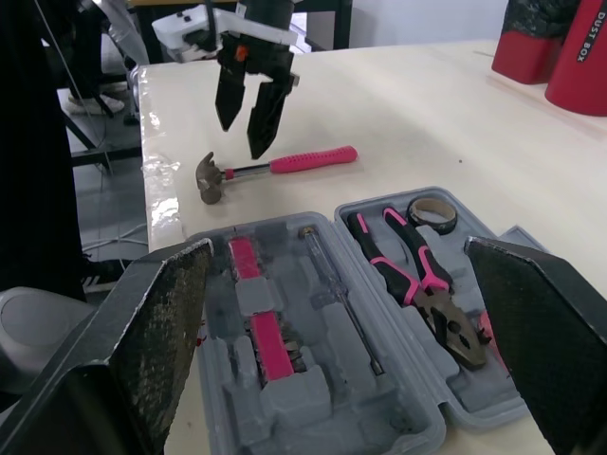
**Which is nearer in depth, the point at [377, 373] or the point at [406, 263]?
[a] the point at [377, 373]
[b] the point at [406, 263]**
[a]

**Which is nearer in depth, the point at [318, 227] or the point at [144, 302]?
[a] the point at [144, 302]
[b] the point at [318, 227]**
[a]

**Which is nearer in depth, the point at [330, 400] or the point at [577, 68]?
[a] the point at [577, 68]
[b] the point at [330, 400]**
[b]

